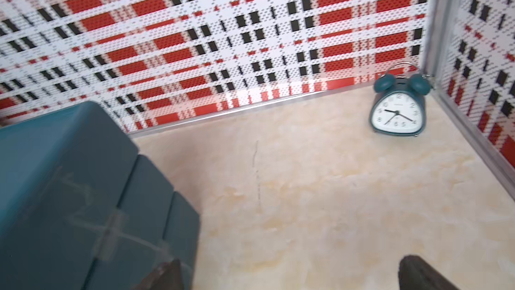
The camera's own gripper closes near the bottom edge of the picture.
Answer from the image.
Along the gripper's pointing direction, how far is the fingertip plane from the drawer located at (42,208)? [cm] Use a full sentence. Looking down the gripper's axis, the fingertips are behind the drawer located at (42,208) by 6.3 cm.
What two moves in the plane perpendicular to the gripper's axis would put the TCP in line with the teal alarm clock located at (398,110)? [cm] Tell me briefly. It's 17.8 cm to the right and 3.9 cm down.
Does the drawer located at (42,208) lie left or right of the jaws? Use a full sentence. Horizontally, the drawer located at (42,208) is offset from the gripper to the left.
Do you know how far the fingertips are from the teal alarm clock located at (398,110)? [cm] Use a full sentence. The gap from the gripper tips to the teal alarm clock located at (398,110) is around 35.4 cm.
